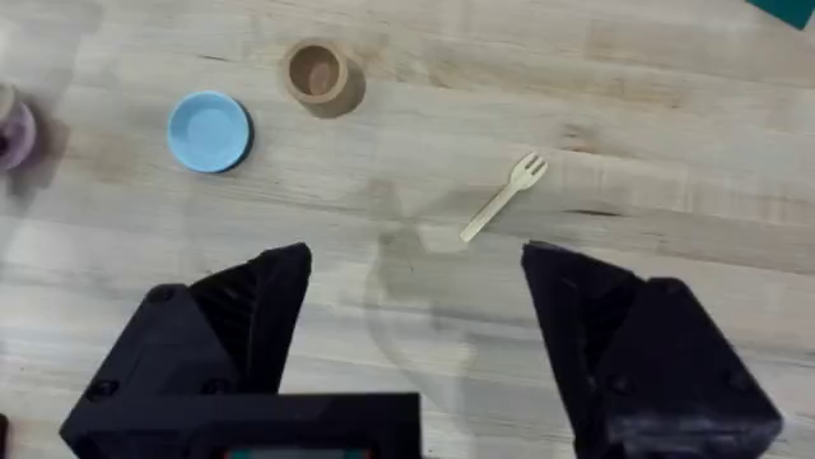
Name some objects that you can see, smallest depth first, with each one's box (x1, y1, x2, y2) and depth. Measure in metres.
wooden cup: [283, 38, 364, 119], 0.434 m
purple round object: [0, 102, 36, 171], 0.447 m
blue plate: [168, 92, 251, 172], 0.457 m
wooden fork: [460, 152, 548, 242], 0.457 m

